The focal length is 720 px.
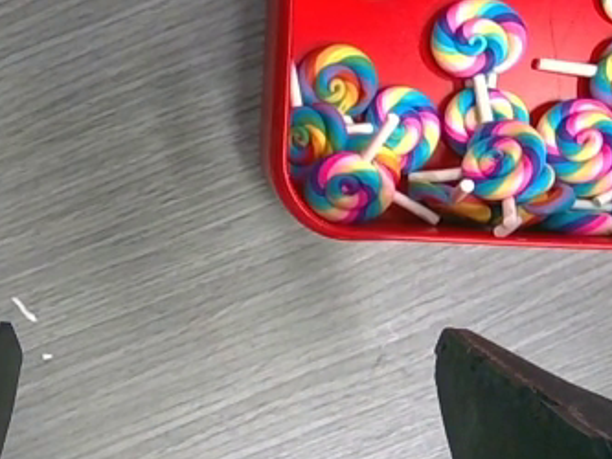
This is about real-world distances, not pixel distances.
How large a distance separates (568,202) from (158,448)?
6.12 inches

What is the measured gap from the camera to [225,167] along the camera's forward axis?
9.26 inches

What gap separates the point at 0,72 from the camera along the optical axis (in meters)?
0.223

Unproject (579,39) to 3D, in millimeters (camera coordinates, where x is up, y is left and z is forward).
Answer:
(61, -87, 240)

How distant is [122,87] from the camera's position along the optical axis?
228mm

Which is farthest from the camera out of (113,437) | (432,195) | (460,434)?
(113,437)

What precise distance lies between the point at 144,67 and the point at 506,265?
0.137 m

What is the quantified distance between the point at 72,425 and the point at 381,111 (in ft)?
0.483

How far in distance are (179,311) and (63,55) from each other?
91 millimetres

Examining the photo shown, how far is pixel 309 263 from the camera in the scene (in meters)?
0.243

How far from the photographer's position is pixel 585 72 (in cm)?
23.7

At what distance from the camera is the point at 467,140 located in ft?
0.759

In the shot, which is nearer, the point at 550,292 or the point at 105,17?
the point at 105,17

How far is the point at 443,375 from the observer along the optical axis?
0.146 meters

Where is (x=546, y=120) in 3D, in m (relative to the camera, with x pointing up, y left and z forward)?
(0.034, -0.075, 0.235)

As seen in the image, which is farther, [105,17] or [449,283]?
[449,283]

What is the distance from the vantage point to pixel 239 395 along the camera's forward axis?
0.246 m

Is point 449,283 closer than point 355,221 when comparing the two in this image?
No

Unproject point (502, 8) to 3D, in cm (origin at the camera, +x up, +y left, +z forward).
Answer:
(6.7, -6.0, 22.8)

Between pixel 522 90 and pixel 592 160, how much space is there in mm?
32

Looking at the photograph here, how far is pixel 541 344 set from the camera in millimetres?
255

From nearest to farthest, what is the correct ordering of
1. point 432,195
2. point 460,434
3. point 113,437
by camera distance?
point 460,434 → point 432,195 → point 113,437

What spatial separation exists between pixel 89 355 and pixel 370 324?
96mm
